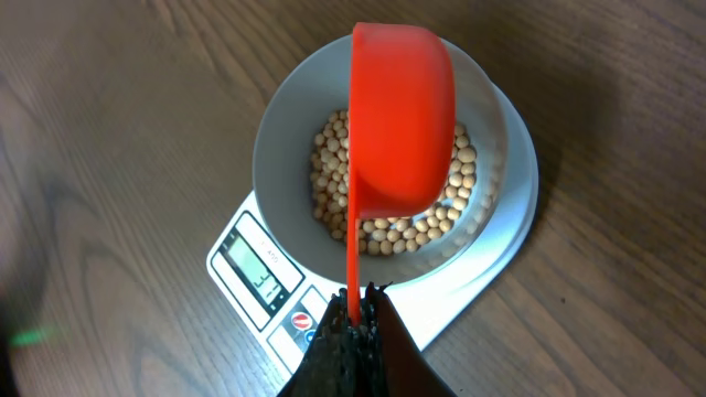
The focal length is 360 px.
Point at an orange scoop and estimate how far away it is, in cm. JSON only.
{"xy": [403, 105], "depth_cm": 9.7}
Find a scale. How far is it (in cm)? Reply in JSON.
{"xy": [276, 292], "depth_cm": 24.2}
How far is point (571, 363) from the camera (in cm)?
19.1
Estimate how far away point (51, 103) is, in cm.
39.7
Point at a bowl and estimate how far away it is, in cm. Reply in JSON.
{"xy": [312, 92], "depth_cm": 19.2}
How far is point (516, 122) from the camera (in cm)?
18.2
